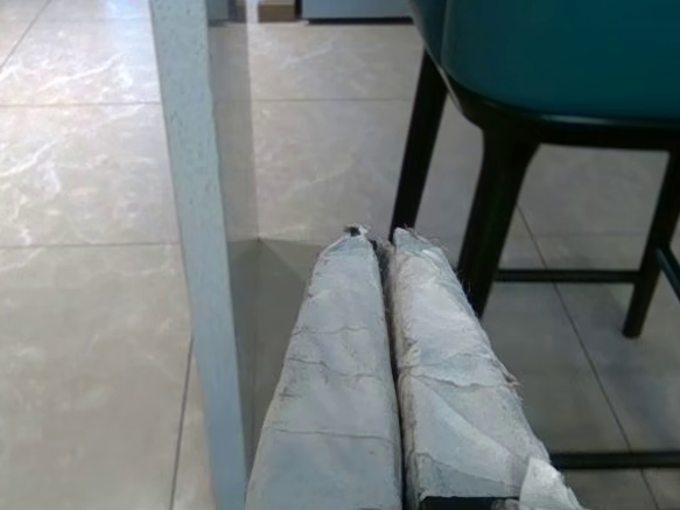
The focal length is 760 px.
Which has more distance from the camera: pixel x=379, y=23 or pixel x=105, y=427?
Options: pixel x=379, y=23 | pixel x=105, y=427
pixel x=379, y=23
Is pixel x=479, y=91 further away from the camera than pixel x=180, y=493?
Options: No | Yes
No
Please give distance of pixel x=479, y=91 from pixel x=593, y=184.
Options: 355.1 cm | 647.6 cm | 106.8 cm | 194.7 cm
106.8 cm
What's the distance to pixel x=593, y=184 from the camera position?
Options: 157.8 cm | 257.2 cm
157.8 cm
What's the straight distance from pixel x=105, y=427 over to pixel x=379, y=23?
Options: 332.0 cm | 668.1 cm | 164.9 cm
164.9 cm
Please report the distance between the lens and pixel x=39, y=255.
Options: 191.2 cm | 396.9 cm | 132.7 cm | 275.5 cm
132.7 cm
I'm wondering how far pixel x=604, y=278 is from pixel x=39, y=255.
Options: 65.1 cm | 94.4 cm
94.4 cm
